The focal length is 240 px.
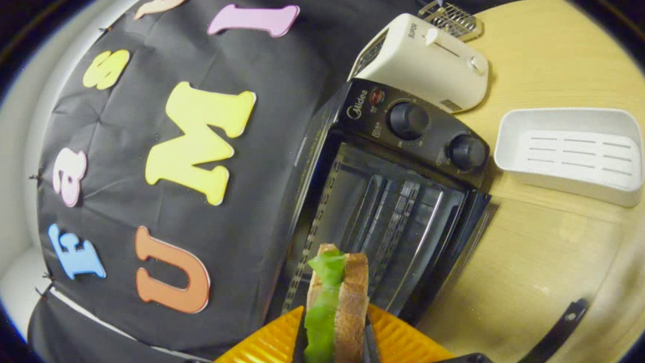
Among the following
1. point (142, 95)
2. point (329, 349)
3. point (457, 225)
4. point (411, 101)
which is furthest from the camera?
point (142, 95)

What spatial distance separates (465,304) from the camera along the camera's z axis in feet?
0.673

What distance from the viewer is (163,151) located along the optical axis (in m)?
0.608

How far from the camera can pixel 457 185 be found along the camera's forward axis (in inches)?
8.69

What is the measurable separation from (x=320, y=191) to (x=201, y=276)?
2.259 ft

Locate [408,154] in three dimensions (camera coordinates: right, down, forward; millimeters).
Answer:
(74, -28, 196)

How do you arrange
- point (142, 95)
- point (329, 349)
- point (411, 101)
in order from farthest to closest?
point (142, 95) > point (411, 101) > point (329, 349)

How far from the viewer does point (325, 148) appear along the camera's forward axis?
19.1 centimetres

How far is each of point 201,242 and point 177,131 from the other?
0.390 m

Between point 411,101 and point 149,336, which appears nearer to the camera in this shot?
point 411,101

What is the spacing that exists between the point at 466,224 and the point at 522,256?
7.9cm

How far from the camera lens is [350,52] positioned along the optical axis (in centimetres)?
61.9

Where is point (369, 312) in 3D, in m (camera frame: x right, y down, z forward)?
(0.027, 0.082, 0.112)

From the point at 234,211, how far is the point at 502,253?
0.641 m

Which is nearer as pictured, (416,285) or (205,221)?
(416,285)

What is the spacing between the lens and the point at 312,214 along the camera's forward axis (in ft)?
0.631

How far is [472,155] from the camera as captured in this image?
0.193 meters

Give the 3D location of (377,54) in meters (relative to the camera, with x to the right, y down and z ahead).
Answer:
(0.082, -0.227, 0.313)

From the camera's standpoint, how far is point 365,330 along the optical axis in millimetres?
94

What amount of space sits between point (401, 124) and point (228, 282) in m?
0.732

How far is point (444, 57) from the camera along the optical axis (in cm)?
22.9

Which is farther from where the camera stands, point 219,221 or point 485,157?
point 219,221

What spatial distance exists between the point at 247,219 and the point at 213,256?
0.183 m
